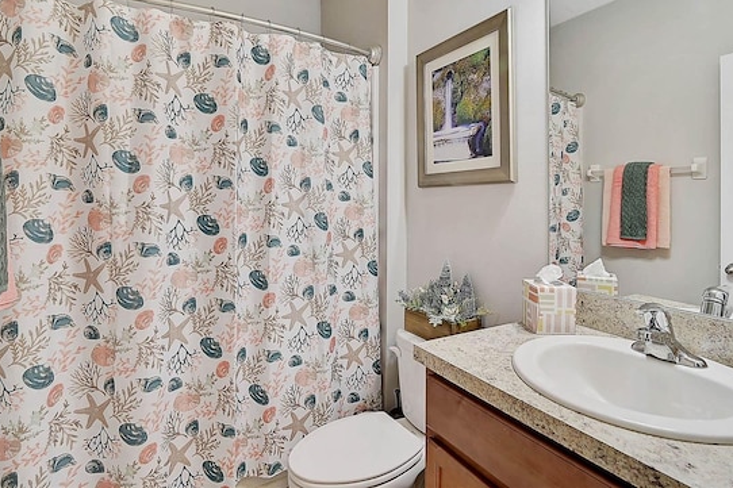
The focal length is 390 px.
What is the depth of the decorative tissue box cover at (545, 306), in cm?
108.2
